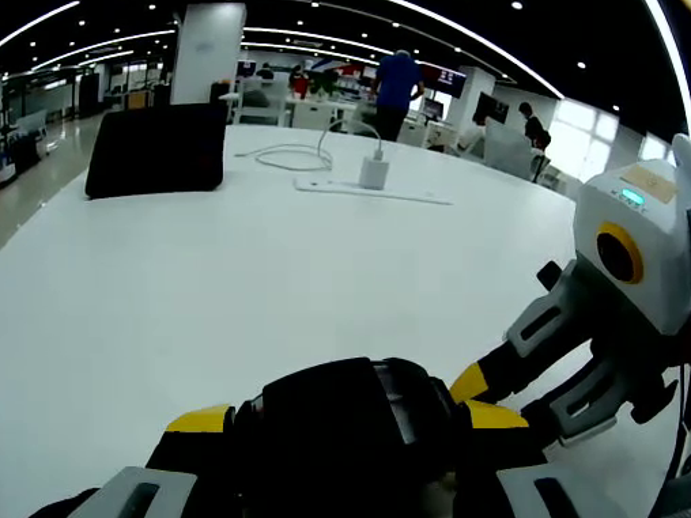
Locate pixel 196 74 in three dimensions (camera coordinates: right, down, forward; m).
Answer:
(-2.847, -3.501, 4.146)

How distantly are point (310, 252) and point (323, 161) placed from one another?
363mm

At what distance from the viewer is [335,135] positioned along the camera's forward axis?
893mm

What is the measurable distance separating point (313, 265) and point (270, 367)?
11.9 centimetres

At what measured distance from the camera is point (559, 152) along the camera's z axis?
13.813ft

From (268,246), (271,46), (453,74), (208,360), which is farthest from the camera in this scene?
(271,46)

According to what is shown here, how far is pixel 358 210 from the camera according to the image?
403 millimetres

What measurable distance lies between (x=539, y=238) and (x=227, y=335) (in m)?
0.566

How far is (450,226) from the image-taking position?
42.1cm

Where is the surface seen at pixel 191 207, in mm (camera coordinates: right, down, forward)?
(-196, -66, 328)

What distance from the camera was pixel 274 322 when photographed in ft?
0.670

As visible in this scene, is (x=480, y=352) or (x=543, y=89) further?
(x=543, y=89)

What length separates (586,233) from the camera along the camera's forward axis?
0.312 feet

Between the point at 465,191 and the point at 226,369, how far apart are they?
0.637 meters

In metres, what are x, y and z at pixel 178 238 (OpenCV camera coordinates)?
(-0.174, -0.022, 0.269)

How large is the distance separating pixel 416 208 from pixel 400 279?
0.214 meters

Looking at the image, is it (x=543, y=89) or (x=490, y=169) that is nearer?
(x=490, y=169)

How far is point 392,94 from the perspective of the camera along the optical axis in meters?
2.703

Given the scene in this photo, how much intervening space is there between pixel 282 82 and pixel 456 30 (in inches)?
136.00

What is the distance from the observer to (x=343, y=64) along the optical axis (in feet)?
17.015

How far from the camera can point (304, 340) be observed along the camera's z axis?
196 mm

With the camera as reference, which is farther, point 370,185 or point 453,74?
point 453,74

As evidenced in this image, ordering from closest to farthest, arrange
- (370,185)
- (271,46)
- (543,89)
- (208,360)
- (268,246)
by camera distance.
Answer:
(208,360)
(268,246)
(370,185)
(543,89)
(271,46)
